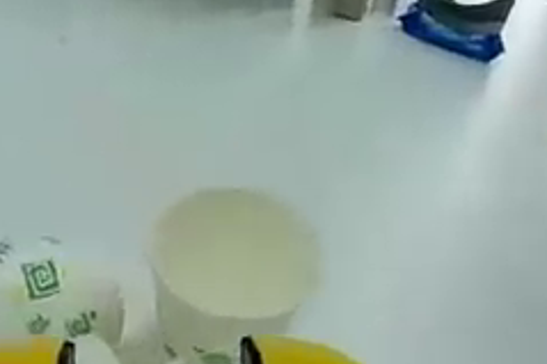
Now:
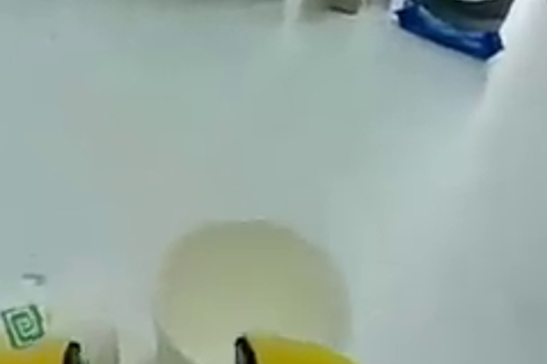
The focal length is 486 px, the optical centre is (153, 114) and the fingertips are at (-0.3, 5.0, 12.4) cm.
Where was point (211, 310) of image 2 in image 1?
[204, 267]
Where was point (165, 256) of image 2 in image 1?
[162, 215]
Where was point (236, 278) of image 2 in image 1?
[226, 239]
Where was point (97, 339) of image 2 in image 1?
[104, 297]
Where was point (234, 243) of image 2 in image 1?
[225, 209]
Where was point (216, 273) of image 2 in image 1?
[208, 234]
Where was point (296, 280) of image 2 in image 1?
[277, 240]
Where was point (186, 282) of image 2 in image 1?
[181, 240]
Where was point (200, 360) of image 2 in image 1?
[192, 300]
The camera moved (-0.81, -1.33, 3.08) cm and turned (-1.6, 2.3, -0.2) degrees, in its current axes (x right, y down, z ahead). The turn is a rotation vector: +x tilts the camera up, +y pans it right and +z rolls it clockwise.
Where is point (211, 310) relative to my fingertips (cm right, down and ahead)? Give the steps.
Same point in image 1: (204, 267)
Lens distortion: too large to triangulate
Depth by eye ~ 15.3 cm
Right of the camera ~ 2.0 cm
Down from the camera ~ 6.6 cm
Offset = (right, down, depth) - fingertips = (2.0, 6.6, 15.3) - (-0.3, 5.0, 12.4) = (2.3, 1.6, 2.9) cm
Between the fingers? no
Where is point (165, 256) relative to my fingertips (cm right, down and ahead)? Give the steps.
Same point in image 1: (162, 215)
Lens distortion: small
With the camera's turn undone = (162, 215) rotated by (1.6, -2.3, 0.2) degrees = (142, 201)
Parallax in y = 201 - 256 = -55 px
Pixels from centre = 201 - 114 = 87 px
Depth = (focal length * move down - pixels from centre * move ahead) / parallax = (486 * (-1.33) - 87 * 3.08) / (-55) = (-646.38 - 267.96) / (-55) = -914.34 / (-55) = 16.6 cm
Right of the camera ~ 0.4 cm
Down from the camera ~ 5.0 cm
Offset = (right, down, depth) - fingertips = (0.4, 5.0, 16.6) - (-0.3, 5.0, 12.4) = (0.7, 0.0, 4.2) cm
Between the fingers? no
